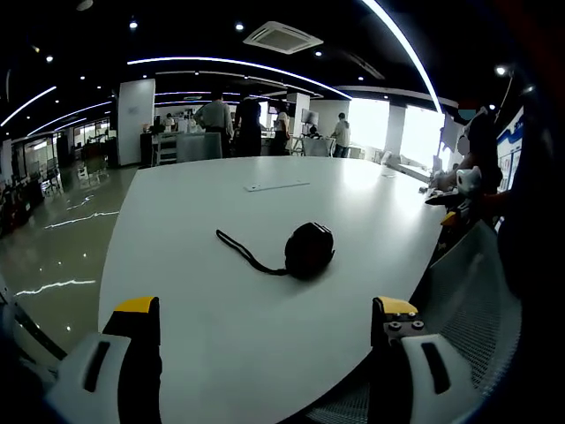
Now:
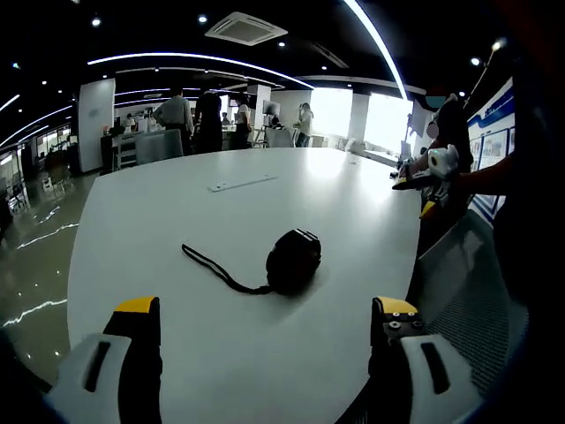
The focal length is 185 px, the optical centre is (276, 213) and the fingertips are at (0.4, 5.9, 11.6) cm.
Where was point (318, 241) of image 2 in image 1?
[330, 234]
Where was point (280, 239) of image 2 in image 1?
[298, 229]
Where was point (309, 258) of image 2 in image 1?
[323, 248]
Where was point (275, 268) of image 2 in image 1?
[292, 253]
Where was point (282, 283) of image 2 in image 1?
[298, 269]
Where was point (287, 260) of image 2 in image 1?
[303, 247]
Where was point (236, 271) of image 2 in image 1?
[259, 254]
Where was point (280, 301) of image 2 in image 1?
[294, 284]
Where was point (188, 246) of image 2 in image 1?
[222, 232]
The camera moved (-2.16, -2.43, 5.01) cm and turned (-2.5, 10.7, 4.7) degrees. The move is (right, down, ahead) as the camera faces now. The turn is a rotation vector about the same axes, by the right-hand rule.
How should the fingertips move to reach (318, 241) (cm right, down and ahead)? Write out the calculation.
Match in image 1: (330, 234)
Lens distortion: too large to triangulate
Estimated depth ≈ 26.7 cm
Right of the camera ≈ 6.2 cm
Down from the camera ≈ 4.2 cm
From the fingertips = (right, down, depth) - fingertips = (6.2, 4.2, 26.7) - (0.4, 5.9, 11.6) = (5.8, -1.7, 15.1) cm
If I closed now, would that point be between the fingertips? no
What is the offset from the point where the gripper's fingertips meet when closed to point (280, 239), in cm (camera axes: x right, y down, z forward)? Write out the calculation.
Match in image 1: (298, 229)
Lens distortion: small
Without the rotation = (298, 229) rotated by (2.5, -10.7, -4.7) degrees = (264, 220)
Disparity in y = 220 - 239 = -19 px
Pixels from centre = 220 - 213 = 7 px
Depth = (focal length * move down - pixels from centre * move ahead) / disparity = (185 * (-2.43) - 7 * 5.01) / (-19) = (-449.55 - 35.07) / (-19) = -484.62 / (-19) = 25.5 cm
Right of the camera = (x - centre x) * depth / focal length = (280 - 276) * 25.5 / 185 = 0.6 cm
Down from the camera = (y - centre y) * depth / focal length = (239 - 213) * 25.5 / 185 = 3.6 cm
From the fingertips = (right, down, depth) - fingertips = (0.6, 3.6, 25.5) - (0.4, 5.9, 11.6) = (0.2, -2.3, 13.9) cm
If I closed now, would that point be between the fingertips? no
